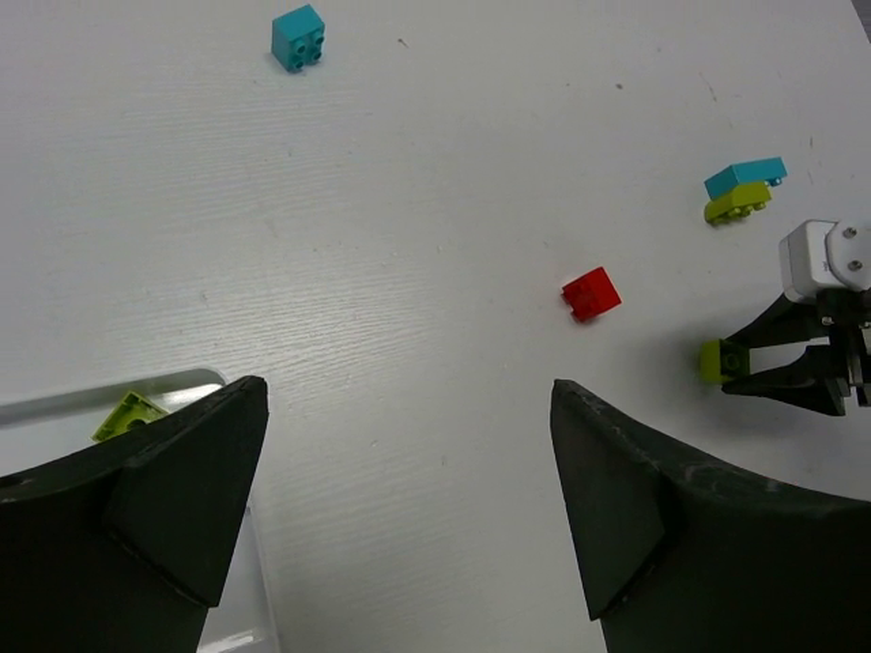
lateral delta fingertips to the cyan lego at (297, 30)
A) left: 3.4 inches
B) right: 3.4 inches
A
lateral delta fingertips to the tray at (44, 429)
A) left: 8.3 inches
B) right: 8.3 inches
A
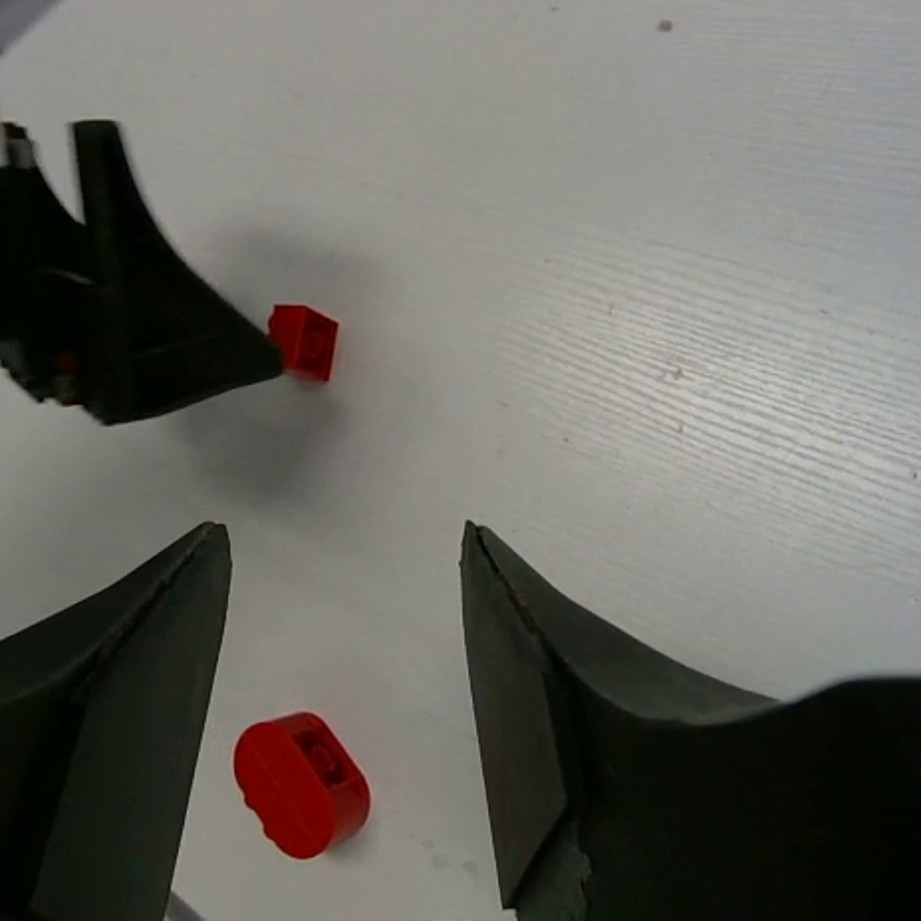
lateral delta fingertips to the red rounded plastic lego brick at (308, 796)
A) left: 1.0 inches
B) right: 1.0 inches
A
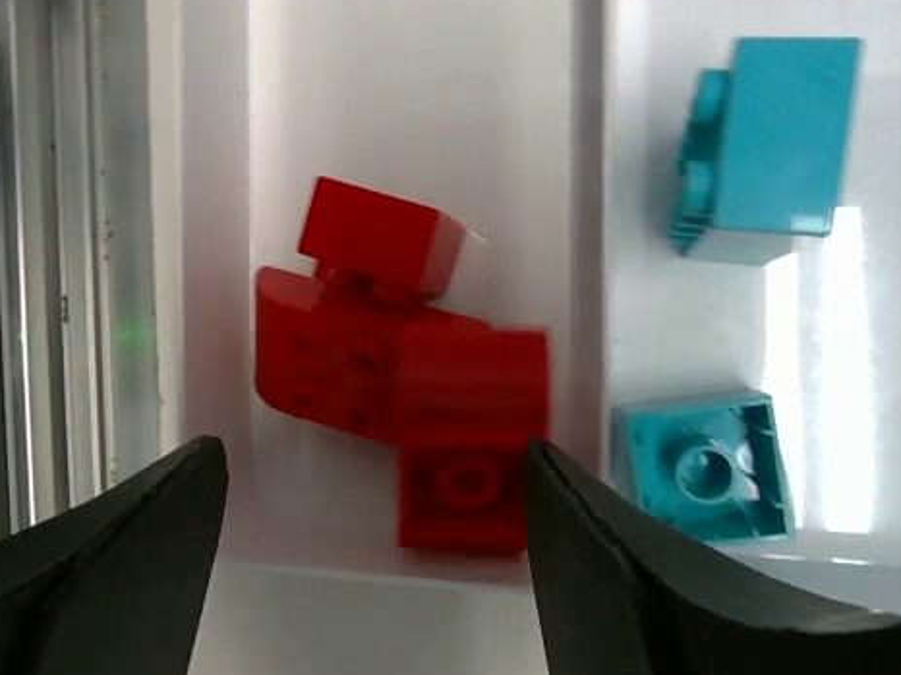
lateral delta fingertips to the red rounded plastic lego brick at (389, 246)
Right: 0.1 inches.
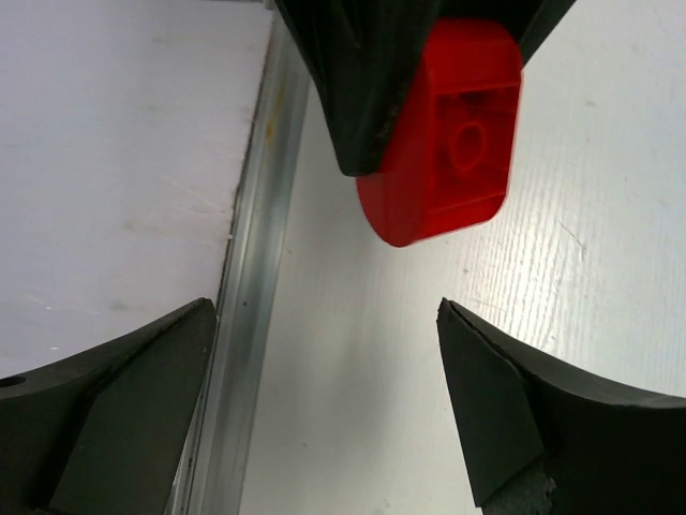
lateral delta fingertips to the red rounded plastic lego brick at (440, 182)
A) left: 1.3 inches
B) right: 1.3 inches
B
